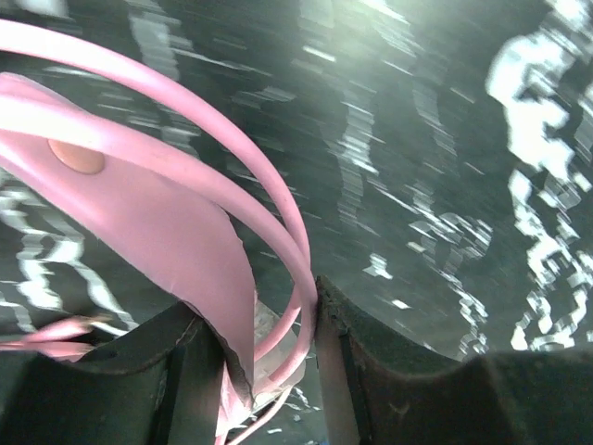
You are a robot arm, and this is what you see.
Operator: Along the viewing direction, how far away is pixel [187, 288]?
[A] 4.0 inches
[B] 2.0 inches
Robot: [A] 4.0 inches
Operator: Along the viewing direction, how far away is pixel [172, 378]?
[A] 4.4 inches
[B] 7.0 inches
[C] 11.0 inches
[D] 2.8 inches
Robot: [D] 2.8 inches
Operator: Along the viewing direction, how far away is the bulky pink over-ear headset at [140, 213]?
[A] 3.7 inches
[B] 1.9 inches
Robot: [A] 3.7 inches
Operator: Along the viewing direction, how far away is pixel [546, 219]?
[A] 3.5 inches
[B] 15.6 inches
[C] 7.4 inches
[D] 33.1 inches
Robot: [C] 7.4 inches
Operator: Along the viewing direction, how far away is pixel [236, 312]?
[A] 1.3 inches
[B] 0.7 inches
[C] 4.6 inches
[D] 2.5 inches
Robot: [C] 4.6 inches
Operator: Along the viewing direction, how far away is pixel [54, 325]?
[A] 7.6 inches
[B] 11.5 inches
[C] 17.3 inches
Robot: [A] 7.6 inches
